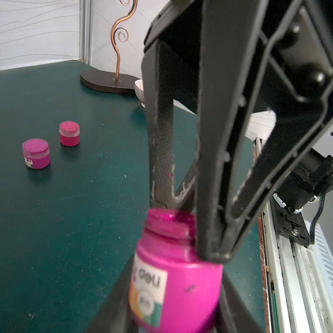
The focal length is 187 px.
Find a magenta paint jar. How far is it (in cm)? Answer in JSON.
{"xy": [180, 285], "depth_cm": 6.0}
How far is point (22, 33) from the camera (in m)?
0.505
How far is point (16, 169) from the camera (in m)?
0.285
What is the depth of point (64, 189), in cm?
28.7
